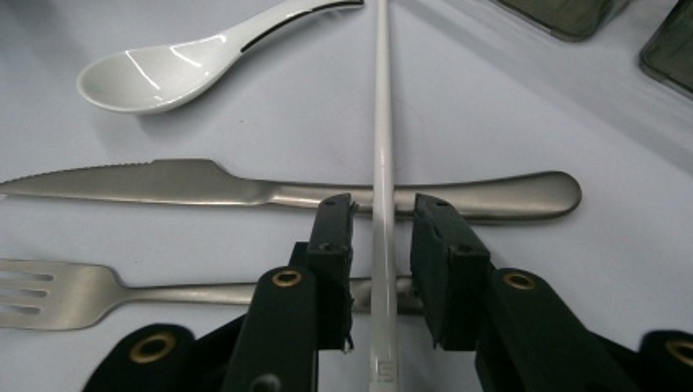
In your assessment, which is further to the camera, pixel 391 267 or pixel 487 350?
pixel 391 267

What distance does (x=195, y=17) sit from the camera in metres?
0.195

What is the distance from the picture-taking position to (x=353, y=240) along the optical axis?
0.406ft

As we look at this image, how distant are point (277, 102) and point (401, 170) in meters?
0.066

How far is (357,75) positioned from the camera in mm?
161

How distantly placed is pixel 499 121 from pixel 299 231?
89mm

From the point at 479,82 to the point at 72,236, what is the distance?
0.585ft

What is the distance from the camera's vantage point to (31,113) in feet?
0.580

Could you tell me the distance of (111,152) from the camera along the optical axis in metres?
0.159

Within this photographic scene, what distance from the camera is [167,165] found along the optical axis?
0.148 meters

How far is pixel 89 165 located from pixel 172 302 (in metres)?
0.081

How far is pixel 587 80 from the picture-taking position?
144 millimetres

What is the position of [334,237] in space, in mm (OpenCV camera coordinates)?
(-3, 9, 78)

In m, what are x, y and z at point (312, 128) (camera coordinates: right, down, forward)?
(-0.014, -0.029, 0.151)

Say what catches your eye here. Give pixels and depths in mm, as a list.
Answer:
- silver metal table knife (270, 190): 136 mm
- long white plastic chopstick (381, 123): 145 mm
- silver metal fork (98, 296): 126 mm

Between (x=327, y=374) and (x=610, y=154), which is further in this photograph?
(x=610, y=154)

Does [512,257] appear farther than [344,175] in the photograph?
No

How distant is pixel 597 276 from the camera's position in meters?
0.111
